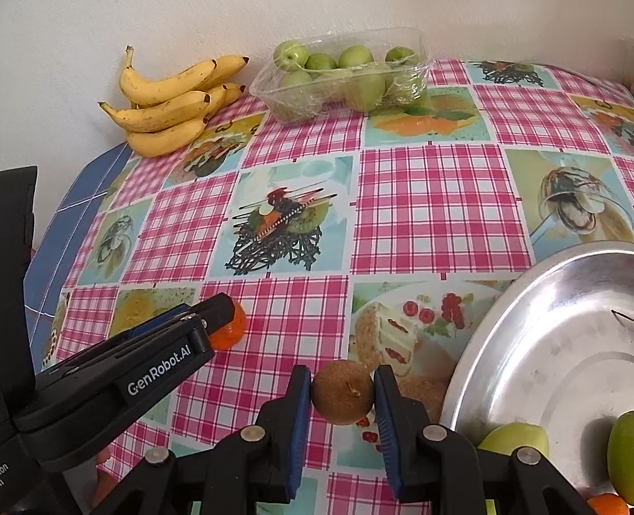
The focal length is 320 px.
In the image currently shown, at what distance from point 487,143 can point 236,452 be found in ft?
0.918

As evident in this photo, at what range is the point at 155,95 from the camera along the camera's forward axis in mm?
359

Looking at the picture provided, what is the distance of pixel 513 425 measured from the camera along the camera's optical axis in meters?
0.110

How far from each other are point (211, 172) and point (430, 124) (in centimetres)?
23.3

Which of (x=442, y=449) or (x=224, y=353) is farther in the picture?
(x=224, y=353)

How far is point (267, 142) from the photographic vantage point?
0.323 meters

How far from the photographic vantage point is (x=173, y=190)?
0.339 metres

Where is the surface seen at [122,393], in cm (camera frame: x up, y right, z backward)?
(-3.9, -6.0, -7.6)

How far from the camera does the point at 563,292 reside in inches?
5.49

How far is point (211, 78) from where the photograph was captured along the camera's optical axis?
14.89 inches

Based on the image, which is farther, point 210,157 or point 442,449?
point 210,157

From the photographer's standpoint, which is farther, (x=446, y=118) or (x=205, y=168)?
(x=205, y=168)

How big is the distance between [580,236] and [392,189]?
151 mm

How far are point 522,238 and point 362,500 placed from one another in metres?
0.195

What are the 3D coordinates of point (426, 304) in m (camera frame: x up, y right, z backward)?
(-0.028, 0.067, -0.181)

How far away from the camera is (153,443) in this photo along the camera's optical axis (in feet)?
0.612

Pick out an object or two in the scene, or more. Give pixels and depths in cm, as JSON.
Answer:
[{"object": "brown kiwi", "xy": [343, 391], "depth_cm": 10.6}, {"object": "metal plate", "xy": [571, 301], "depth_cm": 14.1}, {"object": "green fruit", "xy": [514, 439], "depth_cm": 10.3}]

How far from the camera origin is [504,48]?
293 mm
